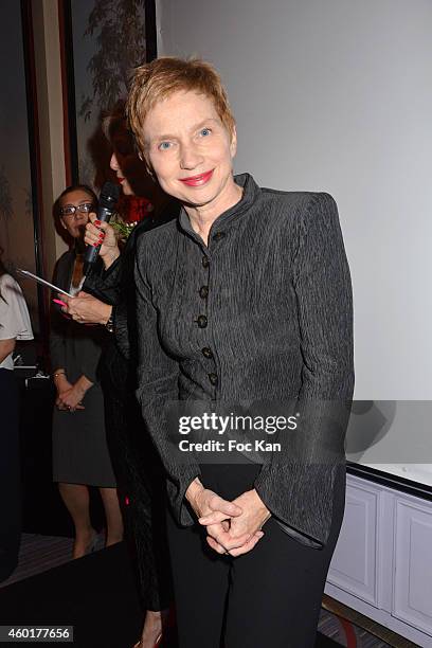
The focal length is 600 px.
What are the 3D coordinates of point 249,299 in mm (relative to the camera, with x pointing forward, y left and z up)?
(1075, -60, 45)

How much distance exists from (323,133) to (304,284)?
4.05ft

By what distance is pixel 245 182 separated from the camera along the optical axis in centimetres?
118

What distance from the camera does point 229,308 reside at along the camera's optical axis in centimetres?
109

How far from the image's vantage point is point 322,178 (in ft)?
6.91

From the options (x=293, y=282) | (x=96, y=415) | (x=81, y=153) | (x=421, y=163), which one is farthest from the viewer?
(x=81, y=153)

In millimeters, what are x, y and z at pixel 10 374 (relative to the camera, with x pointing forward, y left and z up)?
(2205, 761, -186)

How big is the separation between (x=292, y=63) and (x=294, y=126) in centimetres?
22

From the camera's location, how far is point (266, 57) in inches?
91.0

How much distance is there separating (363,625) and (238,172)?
1.84 metres

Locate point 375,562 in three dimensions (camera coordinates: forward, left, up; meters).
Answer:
(2.06, -0.55, -0.82)

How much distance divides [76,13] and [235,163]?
66.5 inches

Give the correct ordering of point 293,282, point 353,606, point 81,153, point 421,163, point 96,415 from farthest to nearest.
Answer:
1. point 81,153
2. point 96,415
3. point 353,606
4. point 421,163
5. point 293,282

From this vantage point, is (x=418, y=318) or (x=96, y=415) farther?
(x=96, y=415)

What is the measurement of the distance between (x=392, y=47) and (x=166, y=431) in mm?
1359

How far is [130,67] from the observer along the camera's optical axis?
126 inches

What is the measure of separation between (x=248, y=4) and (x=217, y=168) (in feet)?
5.38

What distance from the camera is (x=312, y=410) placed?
103 cm

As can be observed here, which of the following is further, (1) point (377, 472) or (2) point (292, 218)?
(1) point (377, 472)

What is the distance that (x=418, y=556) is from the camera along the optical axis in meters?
1.91

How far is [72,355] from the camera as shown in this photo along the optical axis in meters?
2.76

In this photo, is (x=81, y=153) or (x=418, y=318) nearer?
(x=418, y=318)

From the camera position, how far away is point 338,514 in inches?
44.1
